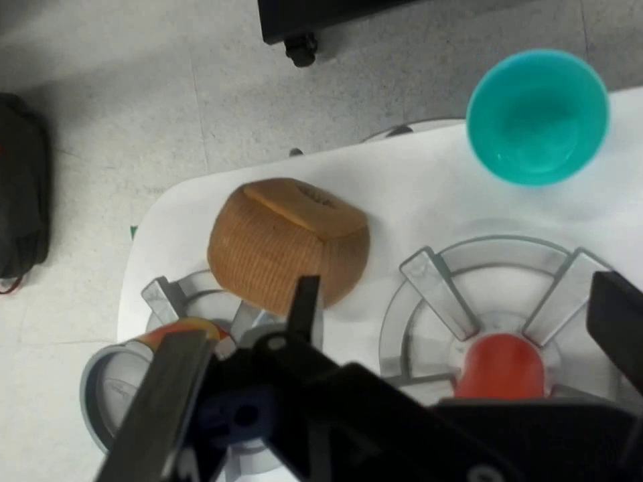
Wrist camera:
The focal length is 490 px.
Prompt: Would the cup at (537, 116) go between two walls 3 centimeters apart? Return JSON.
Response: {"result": false}

